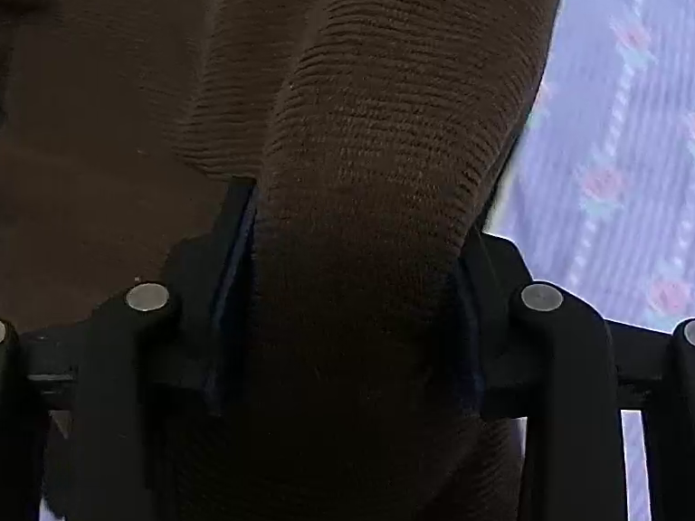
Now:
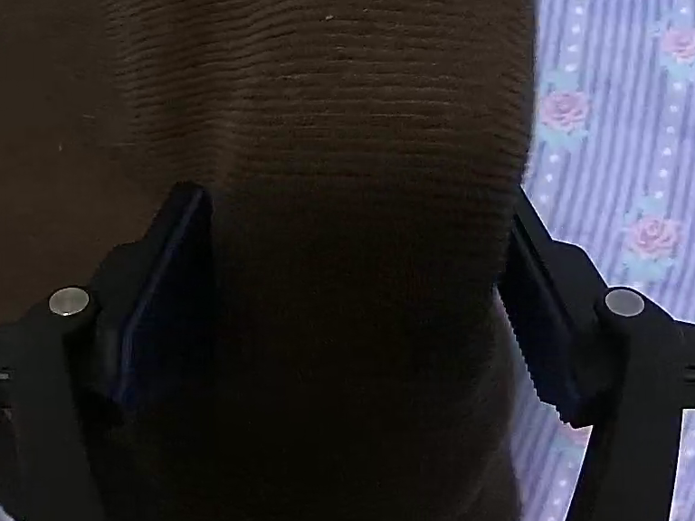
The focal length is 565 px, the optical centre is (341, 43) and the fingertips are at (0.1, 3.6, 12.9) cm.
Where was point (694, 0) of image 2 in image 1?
out of view
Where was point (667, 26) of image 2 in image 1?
out of view
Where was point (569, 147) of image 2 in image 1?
[604, 217]
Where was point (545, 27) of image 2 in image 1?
[592, 111]
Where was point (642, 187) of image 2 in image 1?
[664, 254]
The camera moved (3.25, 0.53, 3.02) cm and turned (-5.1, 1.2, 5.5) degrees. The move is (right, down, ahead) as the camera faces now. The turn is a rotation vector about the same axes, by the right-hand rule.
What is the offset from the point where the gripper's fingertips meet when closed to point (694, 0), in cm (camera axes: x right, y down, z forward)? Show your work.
Same point in image 1: out of view, so can't triangulate
Depth by eye ≈ 22.1 cm
Right of the camera ≈ 16.2 cm
Down from the camera ≈ -2.0 cm
Offset = (right, down, depth) − fingertips = (16.2, -2.0, 22.1) − (0.1, 3.6, 12.9) = (16.1, -5.6, 9.2) cm
Between the fingers? no
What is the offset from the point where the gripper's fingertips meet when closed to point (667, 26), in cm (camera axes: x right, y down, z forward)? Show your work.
Same point in image 1: out of view, so can't triangulate
Depth by eye ≈ 22.2 cm
Right of the camera ≈ 14.6 cm
Down from the camera ≈ -0.8 cm
Offset = (right, down, depth) − fingertips = (14.6, -0.8, 22.2) − (0.1, 3.6, 12.9) = (14.5, -4.4, 9.3) cm
Between the fingers? no
